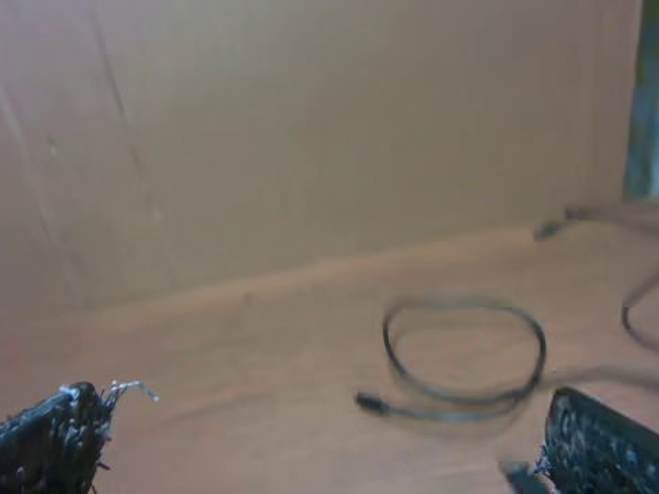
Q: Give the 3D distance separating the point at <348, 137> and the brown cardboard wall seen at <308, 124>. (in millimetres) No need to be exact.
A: 55 mm
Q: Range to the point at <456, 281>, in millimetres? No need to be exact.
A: 523 mm
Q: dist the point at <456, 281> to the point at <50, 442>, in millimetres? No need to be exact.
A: 490 mm
